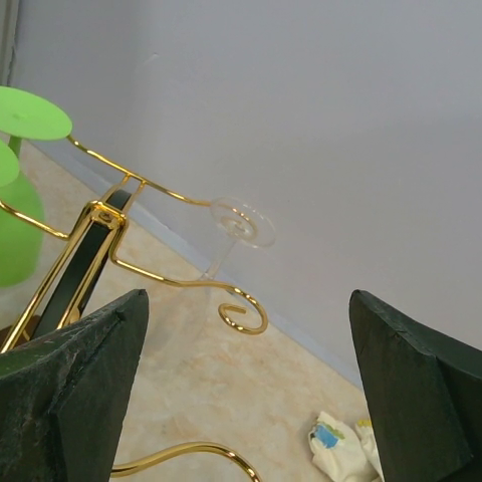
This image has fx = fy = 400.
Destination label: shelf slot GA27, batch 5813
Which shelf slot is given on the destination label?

GA27

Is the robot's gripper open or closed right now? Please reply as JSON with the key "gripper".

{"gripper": "open"}

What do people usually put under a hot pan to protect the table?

A trivet

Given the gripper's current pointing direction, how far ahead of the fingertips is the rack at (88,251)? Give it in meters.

0.050

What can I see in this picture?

There is a gold metal rack with green and clear stemmed glasses hanging upside down, a whitish bundle, a marbled surface, a plain pale wall and two dark gripper fingers.

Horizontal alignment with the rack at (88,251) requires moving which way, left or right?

left

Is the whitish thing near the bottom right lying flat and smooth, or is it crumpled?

It is crumpled.

